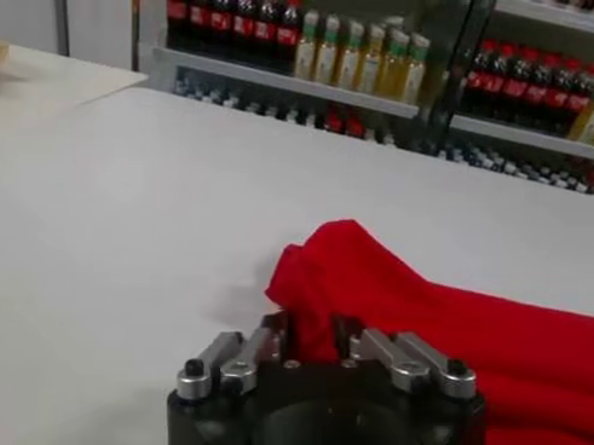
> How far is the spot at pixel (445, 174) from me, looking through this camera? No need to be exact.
46 cm
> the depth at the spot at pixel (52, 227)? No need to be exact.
25 cm
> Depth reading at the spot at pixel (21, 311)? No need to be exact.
19 cm
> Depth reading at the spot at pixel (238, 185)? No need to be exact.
34 cm
